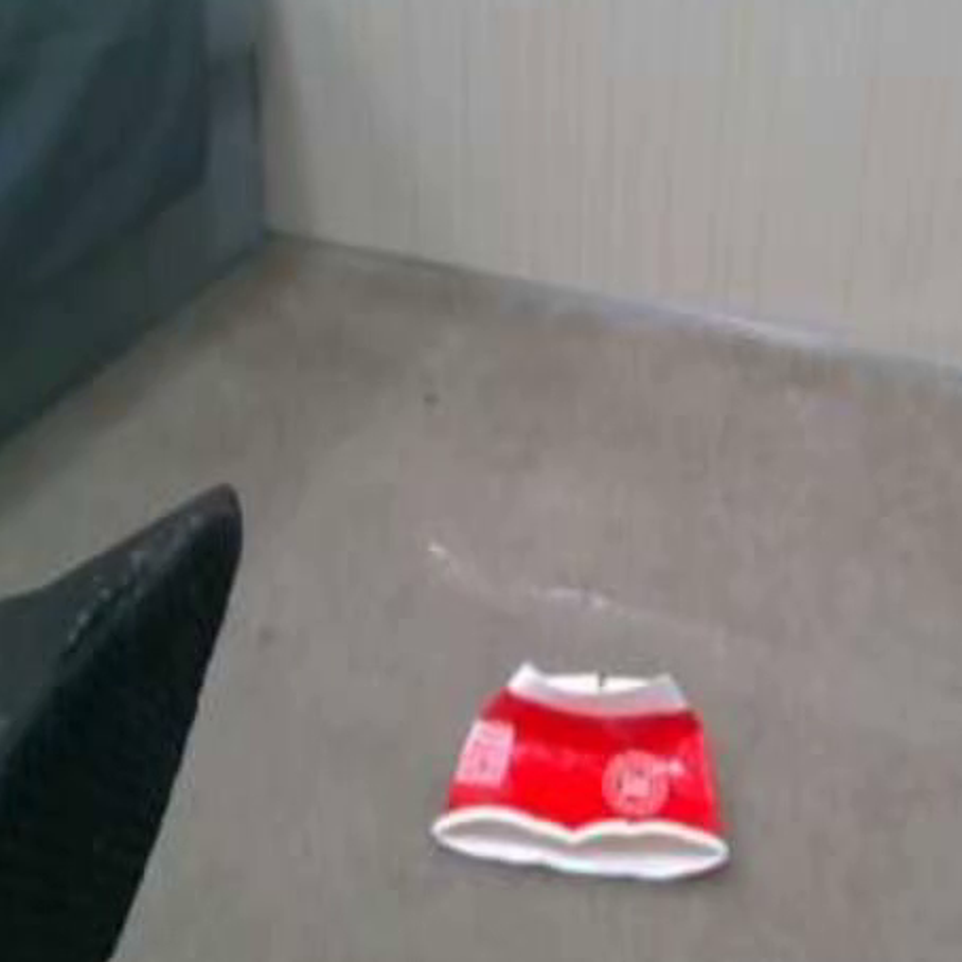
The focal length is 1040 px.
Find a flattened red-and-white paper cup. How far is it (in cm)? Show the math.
Pixel: (583, 776)
Opposite edges: (459, 762), (717, 783)
Span in pixels = √((717 − 459)² + (783 − 762)²) = 259 px
Actual span ≈ 15.6 cm
Depth = focal length × actual span / span in pixels = 1040 × 15.6 / 259 = 62.6 cm
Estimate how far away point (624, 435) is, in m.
0.962
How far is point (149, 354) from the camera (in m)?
1.027
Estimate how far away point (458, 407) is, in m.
0.986
